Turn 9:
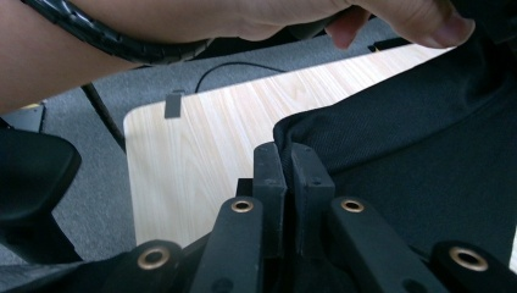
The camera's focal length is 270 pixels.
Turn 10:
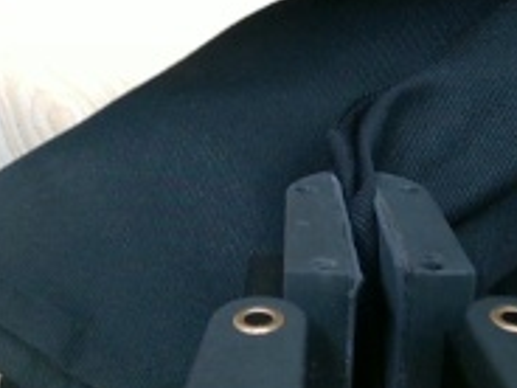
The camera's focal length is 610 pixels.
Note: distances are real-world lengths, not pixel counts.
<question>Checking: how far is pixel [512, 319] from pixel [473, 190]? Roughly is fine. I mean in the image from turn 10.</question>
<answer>~5 cm</answer>
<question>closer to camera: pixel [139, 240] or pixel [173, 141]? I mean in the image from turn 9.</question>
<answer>Pixel [139, 240]</answer>
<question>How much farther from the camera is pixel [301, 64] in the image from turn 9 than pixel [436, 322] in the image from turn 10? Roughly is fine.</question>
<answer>131 cm</answer>
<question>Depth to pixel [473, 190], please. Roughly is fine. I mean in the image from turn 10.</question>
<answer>~12 cm</answer>
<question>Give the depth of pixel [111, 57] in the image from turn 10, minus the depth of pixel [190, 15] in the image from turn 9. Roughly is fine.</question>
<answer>15 cm</answer>
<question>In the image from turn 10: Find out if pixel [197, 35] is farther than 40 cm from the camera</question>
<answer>Nope</answer>
